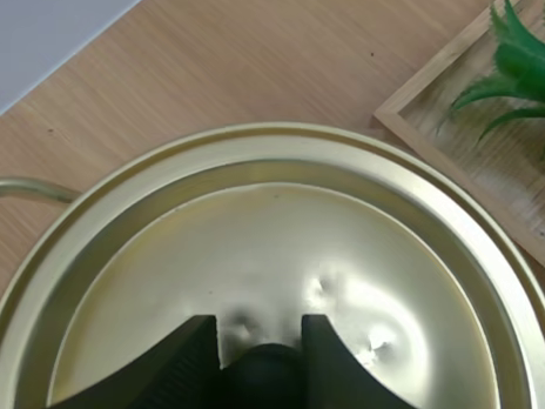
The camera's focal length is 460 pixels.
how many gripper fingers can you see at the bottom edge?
there are two gripper fingers.
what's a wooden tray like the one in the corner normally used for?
it's used for holding or carrying small things.
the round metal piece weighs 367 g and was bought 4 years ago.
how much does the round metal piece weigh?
367 g
Tell me how far into the scene pixel (28,51) sits, measured from the camera. Answer in meters. Leave out the unit.
0.259
For my depth test, please say which of the spot at (260,404) and pixel (93,106) is the farther object.
pixel (93,106)
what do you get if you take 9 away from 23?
14
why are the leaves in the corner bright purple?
they aren't purple, they're green
Quick one: depth of pixel (436,357)? Answer in meters. Leave out the unit.
0.129
Estimate the distance from the camera to pixel (221,145). Answer in meters. Leave out the unit.
0.144
